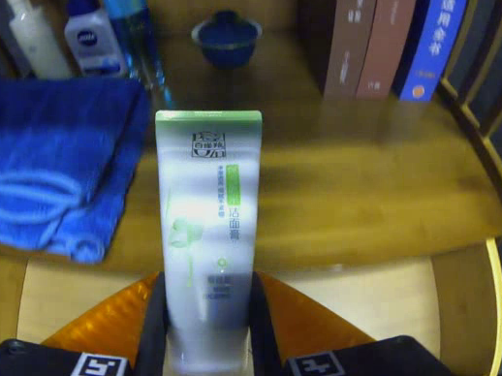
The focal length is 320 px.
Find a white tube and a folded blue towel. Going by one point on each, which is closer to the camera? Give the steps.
White tube: pixel (207, 217), depth ≈ 10.9 cm
Folded blue towel: pixel (38, 164), depth ≈ 18.2 cm
Compare the depths: 10.9 < 18.2
Closer: white tube
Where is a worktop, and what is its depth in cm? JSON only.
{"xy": [359, 188], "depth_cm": 20.9}
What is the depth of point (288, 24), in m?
0.36
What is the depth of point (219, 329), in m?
0.11
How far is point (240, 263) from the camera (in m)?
0.11
